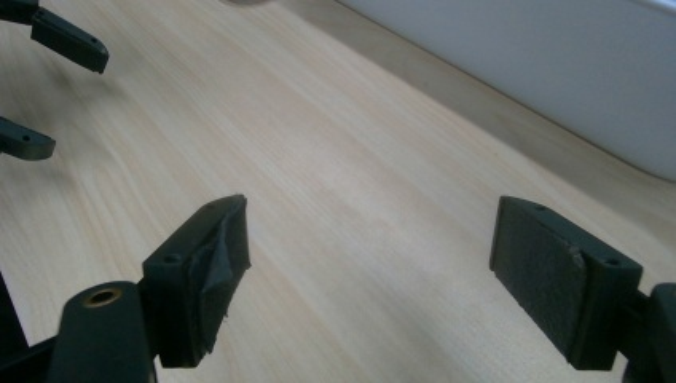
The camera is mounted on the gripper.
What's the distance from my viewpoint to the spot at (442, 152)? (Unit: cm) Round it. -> 19 cm.
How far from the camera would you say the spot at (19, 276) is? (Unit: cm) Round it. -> 18 cm.
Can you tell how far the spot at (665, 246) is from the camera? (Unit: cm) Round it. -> 16 cm.
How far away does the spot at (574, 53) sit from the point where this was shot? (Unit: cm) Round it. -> 15 cm.
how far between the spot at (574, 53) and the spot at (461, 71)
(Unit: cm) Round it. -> 7 cm.
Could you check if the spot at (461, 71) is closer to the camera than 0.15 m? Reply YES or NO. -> NO.
